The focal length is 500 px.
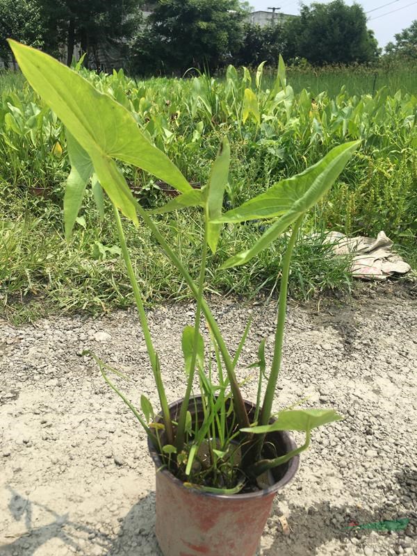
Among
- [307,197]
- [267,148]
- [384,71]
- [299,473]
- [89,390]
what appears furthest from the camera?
[384,71]

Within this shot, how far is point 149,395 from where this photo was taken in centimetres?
186

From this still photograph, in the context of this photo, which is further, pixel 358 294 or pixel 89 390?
pixel 358 294

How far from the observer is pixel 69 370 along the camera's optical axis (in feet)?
6.46

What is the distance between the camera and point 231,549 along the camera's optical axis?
44.1 inches

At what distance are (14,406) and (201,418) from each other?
84cm

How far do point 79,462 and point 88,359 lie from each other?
55 centimetres

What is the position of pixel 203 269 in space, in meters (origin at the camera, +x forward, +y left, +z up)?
(0.94, 0.01, 0.02)

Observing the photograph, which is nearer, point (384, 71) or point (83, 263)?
point (83, 263)

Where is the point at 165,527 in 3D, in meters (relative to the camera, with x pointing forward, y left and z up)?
(1.20, 0.10, -0.60)

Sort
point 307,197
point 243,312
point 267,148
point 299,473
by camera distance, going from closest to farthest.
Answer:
point 307,197
point 299,473
point 243,312
point 267,148

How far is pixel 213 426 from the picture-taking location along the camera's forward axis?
1104 millimetres

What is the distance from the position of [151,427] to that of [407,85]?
20.4ft

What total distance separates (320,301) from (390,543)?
4.18ft

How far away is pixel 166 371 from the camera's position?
2.00 m

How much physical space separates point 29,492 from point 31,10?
23509 mm

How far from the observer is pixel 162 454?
1.10 metres

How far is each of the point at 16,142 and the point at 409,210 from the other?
2453 mm

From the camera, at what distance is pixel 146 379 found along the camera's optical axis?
194 cm

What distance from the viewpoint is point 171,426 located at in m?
1.15

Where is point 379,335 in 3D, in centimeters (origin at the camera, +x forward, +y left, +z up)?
(228, -78, -26)

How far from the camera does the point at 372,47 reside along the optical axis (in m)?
32.4

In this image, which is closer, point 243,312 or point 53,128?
point 243,312
